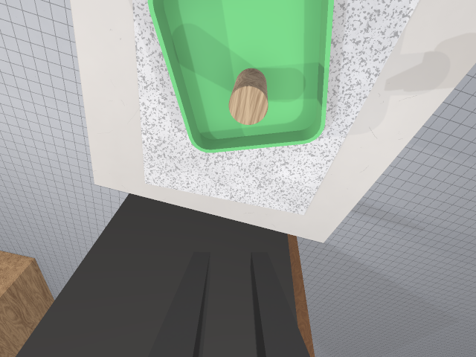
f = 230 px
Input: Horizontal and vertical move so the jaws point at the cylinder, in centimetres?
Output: right 2.0 cm, up 5.8 cm
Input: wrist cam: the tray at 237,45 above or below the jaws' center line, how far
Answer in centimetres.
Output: up 11.9 cm
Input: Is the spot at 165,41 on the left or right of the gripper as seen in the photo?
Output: left
